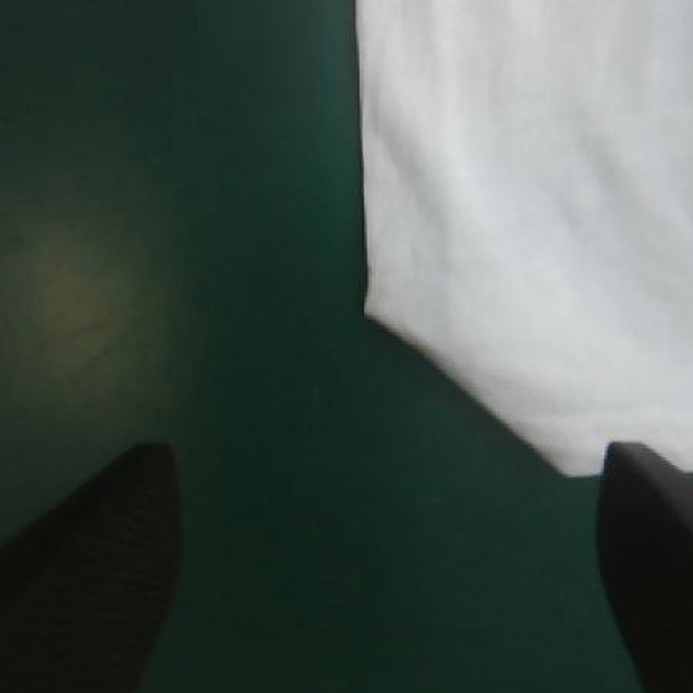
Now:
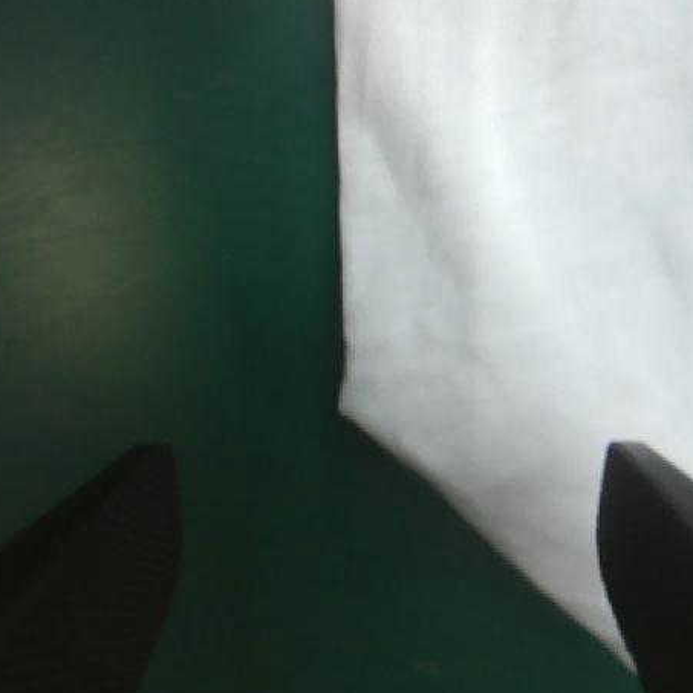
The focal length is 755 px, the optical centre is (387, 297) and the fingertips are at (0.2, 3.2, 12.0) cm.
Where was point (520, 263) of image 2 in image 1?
[477, 213]
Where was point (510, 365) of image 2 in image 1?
[472, 274]
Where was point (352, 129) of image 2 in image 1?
[370, 139]
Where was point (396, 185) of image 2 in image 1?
[398, 171]
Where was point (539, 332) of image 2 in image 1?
[490, 255]
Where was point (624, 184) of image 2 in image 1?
[538, 168]
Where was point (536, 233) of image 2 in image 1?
[486, 195]
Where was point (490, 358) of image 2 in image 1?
[459, 270]
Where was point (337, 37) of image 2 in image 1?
[361, 87]
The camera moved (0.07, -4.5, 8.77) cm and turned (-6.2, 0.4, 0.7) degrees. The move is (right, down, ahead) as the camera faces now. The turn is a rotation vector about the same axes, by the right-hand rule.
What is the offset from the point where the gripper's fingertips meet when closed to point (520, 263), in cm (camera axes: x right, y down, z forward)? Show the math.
Same point in image 1: (477, 213)
Lens distortion: small
With the camera's turn undone = (477, 213) rotated by (6.2, -0.4, -0.7) degrees = (472, 128)
Parallax in y = 128 - 263 = -135 px
Pixels from centre = 128 - 297 = -169 px
Depth = (focal length * move down - pixels from centre * move ahead) / parallax = (755 * (-4.5) - (-169) * 8.77) / (-135) = (-3397.5 - (-1482.13)) / (-135) = -1915.37 / (-135) = 14.2 cm
Right of the camera = (x - centre x) * depth / focal length = (520 - 387) * 14.2 / 755 = 2.5 cm
Down from the camera = (y - centre y) * depth / focal length = (263 - 297) * 14.2 / 755 = -0.6 cm
From the fingertips = (right, down, depth) - fingertips = (2.5, -0.6, 14.2) - (0.2, 3.2, 12.0) = (2.3, -3.8, 2.2) cm
Would closing now pinch that exact spot? no
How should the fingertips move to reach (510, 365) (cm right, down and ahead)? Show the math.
Same point in image 1: (472, 274)
Lens distortion: small
With the camera's turn undone = (472, 274) rotated by (6.2, -0.4, -0.7) degrees = (467, 191)
Parallax in y = 191 - 365 = -174 px
Pixels from centre = 191 - 297 = -106 px
Depth = (focal length * move down - pixels from centre * move ahead) / parallax = (755 * (-4.5) - (-106) * 8.77) / (-174) = (-3397.5 - (-929.62)) / (-174) = -2467.88 / (-174) = 14.2 cm
Right of the camera = (x - centre x) * depth / focal length = (510 - 387) * 14.2 / 755 = 2.3 cm
Down from the camera = (y - centre y) * depth / focal length = (365 - 297) * 14.2 / 755 = 1.3 cm
From the fingertips = (right, down, depth) - fingertips = (2.3, 1.3, 14.2) - (0.2, 3.2, 12.0) = (2.1, -1.9, 2.2) cm
Would closing now pinch that exact spot? no
